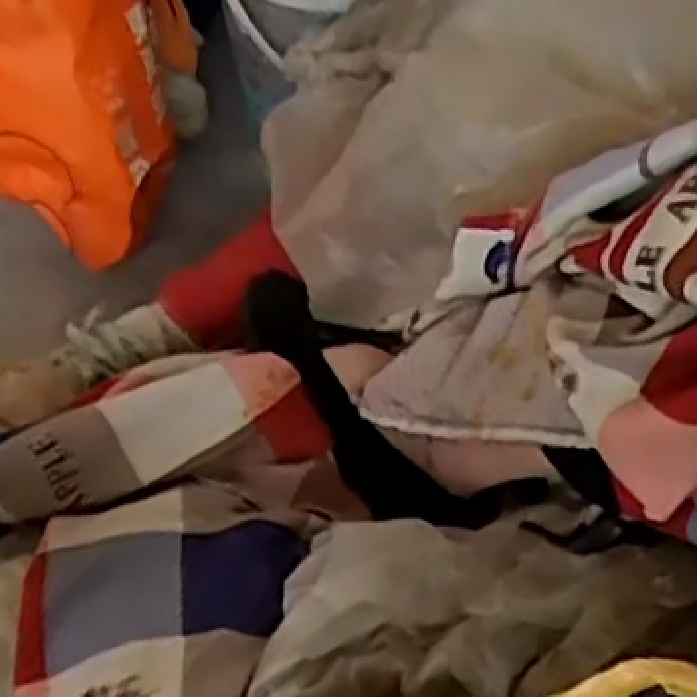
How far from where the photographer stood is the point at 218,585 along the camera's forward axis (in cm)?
62.5

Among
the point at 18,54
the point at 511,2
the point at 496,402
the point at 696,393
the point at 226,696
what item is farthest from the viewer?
the point at 18,54

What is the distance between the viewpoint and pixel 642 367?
1.625 ft

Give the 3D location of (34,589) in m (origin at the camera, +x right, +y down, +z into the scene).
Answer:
(-0.168, 0.129, 0.610)

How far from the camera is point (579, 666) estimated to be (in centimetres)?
60.8

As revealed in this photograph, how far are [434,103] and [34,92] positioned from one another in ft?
1.348

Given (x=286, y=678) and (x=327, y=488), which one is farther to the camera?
(x=327, y=488)

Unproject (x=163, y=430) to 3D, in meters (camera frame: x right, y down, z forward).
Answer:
(-0.110, 0.049, 0.675)

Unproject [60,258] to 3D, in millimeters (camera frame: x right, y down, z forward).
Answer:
(-286, -90, 1128)

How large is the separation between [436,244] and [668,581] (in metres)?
0.245

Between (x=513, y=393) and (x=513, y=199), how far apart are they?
4.75 inches

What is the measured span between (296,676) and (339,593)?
0.152ft

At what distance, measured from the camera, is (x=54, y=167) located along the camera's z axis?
0.996m

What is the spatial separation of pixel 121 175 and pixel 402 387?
407 millimetres

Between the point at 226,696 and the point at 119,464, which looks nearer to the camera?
the point at 226,696

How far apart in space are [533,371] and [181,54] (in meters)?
0.647

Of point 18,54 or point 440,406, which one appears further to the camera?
point 18,54

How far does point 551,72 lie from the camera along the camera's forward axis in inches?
26.02

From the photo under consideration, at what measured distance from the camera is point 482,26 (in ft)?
2.485

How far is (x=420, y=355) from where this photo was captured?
0.718 m

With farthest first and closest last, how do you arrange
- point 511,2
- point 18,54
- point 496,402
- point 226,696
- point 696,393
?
point 18,54
point 511,2
point 496,402
point 226,696
point 696,393

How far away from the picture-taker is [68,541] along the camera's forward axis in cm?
64.0

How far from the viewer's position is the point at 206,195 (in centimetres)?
122.4
